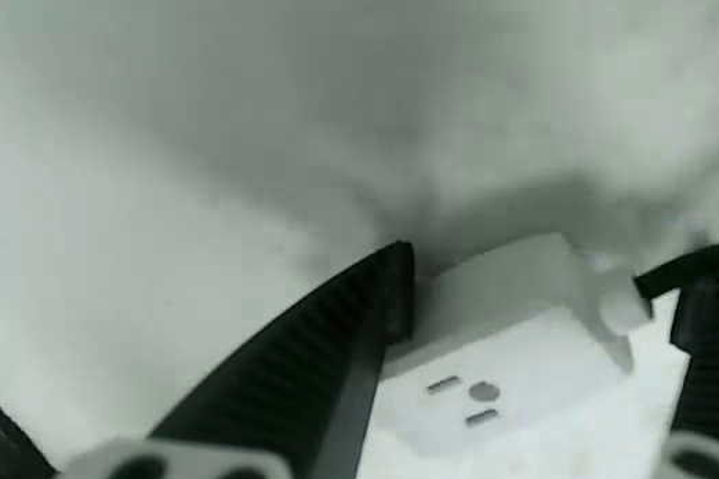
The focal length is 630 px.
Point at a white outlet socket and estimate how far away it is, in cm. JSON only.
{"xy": [509, 340], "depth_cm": 11.7}
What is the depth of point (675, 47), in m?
0.101
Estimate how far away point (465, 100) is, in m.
0.111
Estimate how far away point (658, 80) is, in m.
0.105
